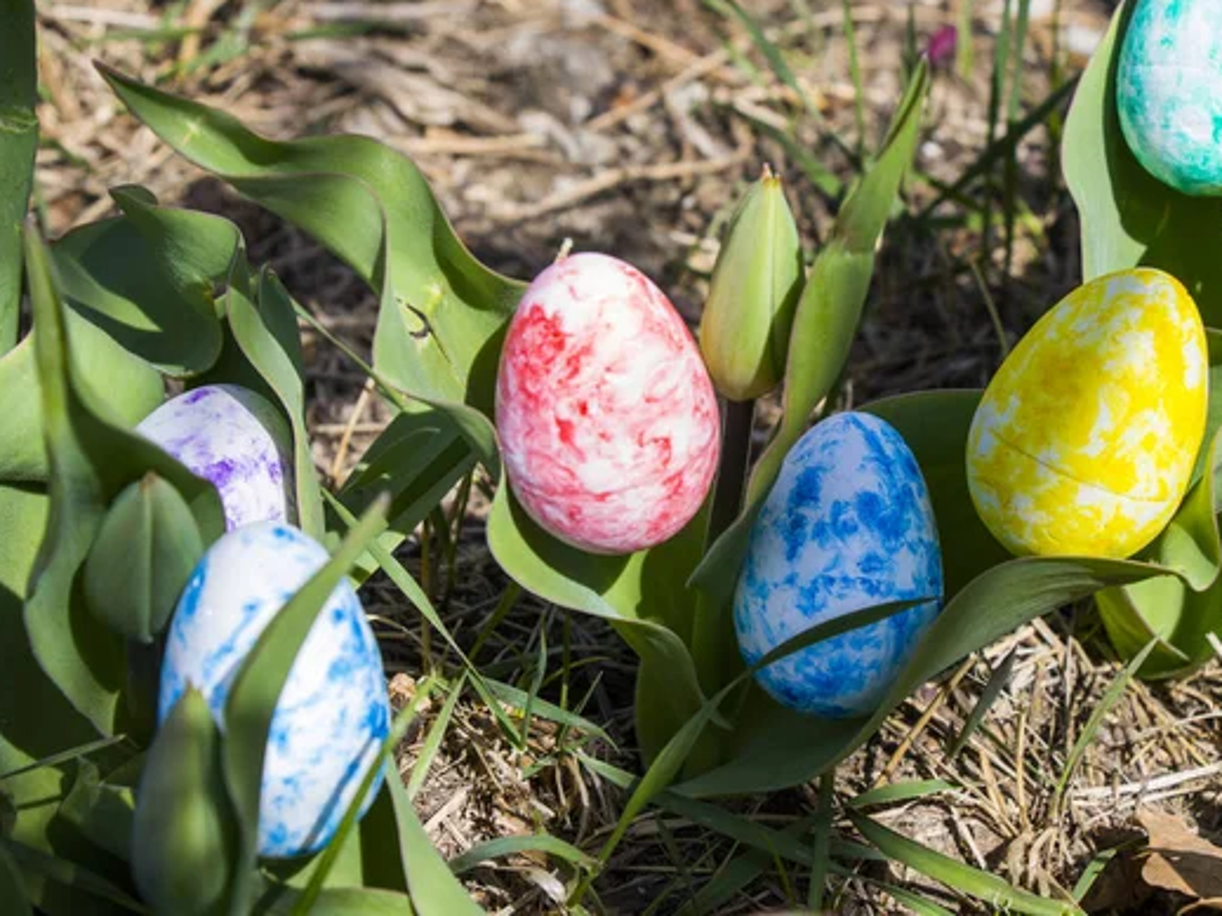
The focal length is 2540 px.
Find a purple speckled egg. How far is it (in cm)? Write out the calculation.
Location: (229, 448)
Edge pixels: (170, 399), (293, 507)
Apparent span = √((293 - 170)² + (507 - 399)²) = 164 px
Real span ≈ 3.3 cm
Distance from the camera = focal length · real span / apparent span = 2540 · 3.3 / 164 = 51.1 cm
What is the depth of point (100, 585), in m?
0.462
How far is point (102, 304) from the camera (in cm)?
55.6
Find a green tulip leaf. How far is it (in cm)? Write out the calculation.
Location: (808, 363)
Edge pixels: (709, 740), (926, 67)
Apparent span = √((926 - 709)² + (740 - 67)²) = 707 px
Real span ≈ 13.8 cm
Distance from the camera = focal length · real span / apparent span = 2540 · 13.8 / 707 = 49.6 cm
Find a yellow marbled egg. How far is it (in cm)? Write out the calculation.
Location: (1093, 420)
Edge pixels: (1023, 554), (1169, 276)
Apparent span = √((1169 - 1023)² + (554 - 276)²) = 314 px
Real span ≈ 6.1 cm
Distance from the camera = focal length · real span / apparent span = 2540 · 6.1 / 314 = 49.3 cm
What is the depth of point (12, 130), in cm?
53.4
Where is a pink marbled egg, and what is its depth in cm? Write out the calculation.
Location: (606, 408)
Edge pixels: (578, 255), (632, 552)
Apparent span = √((632 - 578)² + (552 - 255)²) = 302 px
Real span ≈ 5.8 cm
Distance from the camera = focal length · real span / apparent span = 2540 · 5.8 / 302 = 48.8 cm
